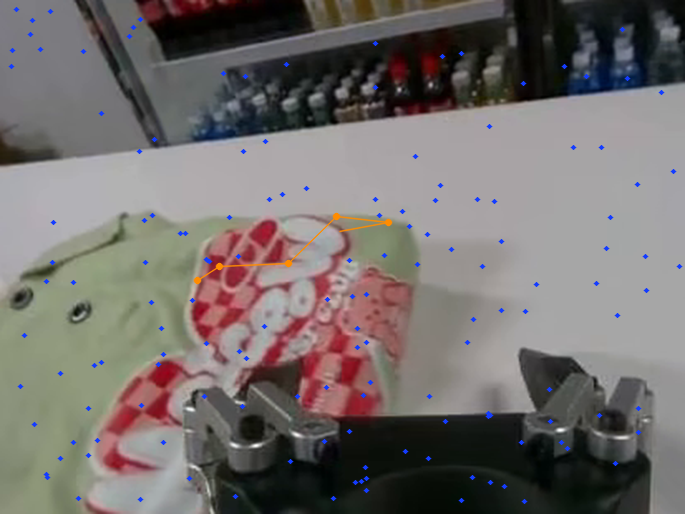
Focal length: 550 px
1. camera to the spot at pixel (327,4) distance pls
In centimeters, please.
around 120.3 centimetres
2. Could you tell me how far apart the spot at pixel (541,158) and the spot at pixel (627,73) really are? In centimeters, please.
around 86.5 centimetres
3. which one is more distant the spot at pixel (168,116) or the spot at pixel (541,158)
the spot at pixel (168,116)
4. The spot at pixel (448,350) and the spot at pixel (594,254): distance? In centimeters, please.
around 9.2 centimetres
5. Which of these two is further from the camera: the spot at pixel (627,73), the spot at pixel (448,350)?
the spot at pixel (627,73)
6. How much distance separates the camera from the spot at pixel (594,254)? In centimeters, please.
around 27.0 centimetres
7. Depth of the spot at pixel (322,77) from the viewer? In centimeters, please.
around 149.8 centimetres
